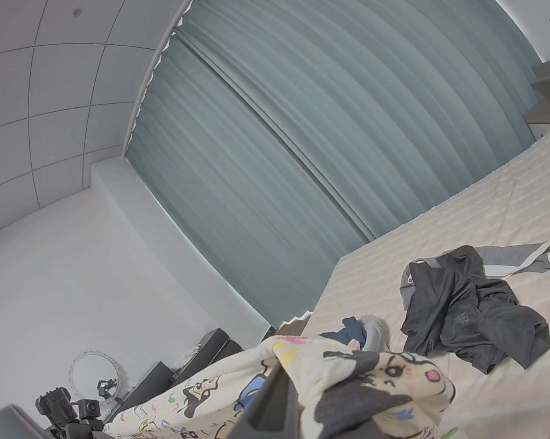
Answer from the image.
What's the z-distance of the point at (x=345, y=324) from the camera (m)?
0.63
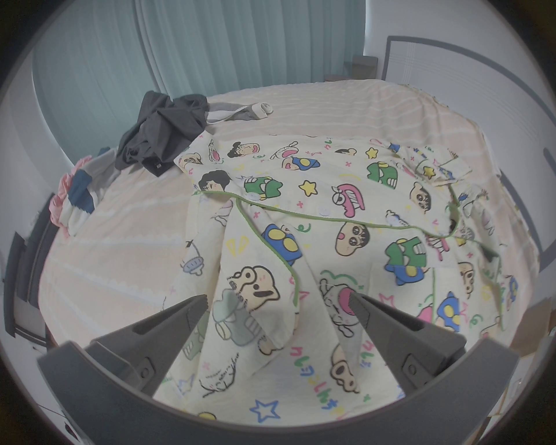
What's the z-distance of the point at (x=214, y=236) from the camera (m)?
0.14
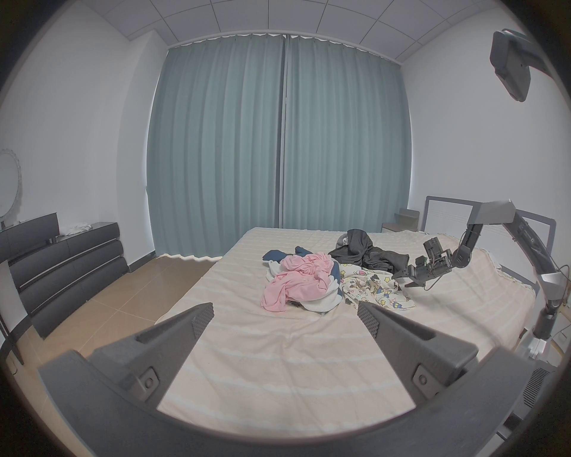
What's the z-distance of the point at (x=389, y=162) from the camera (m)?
1.61
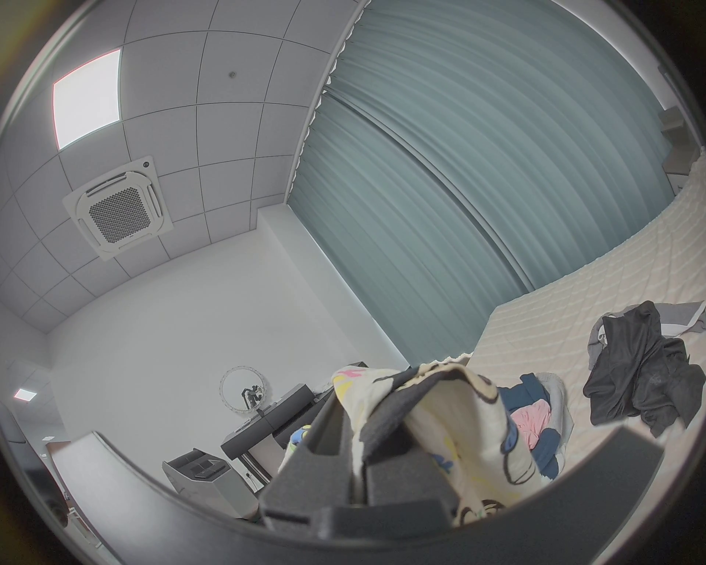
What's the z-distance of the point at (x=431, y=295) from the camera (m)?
1.66
